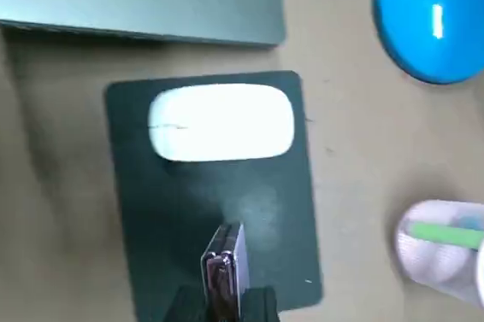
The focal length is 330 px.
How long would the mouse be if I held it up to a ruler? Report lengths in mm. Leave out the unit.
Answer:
115
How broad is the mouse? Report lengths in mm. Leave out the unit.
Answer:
57
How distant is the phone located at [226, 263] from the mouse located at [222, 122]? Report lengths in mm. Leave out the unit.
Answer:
147
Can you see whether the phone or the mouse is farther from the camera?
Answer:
mouse
